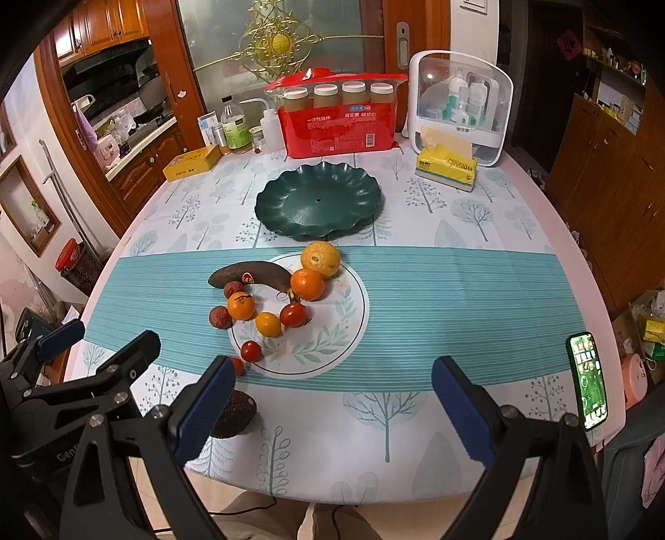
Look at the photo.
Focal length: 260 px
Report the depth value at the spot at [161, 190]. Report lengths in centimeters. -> 63.2 cm
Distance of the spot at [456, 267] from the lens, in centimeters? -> 36.6 cm
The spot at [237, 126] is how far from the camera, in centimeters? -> 60.2 cm
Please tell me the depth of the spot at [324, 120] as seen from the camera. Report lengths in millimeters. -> 503 mm
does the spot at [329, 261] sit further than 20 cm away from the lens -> yes
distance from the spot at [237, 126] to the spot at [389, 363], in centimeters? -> 73.2 cm
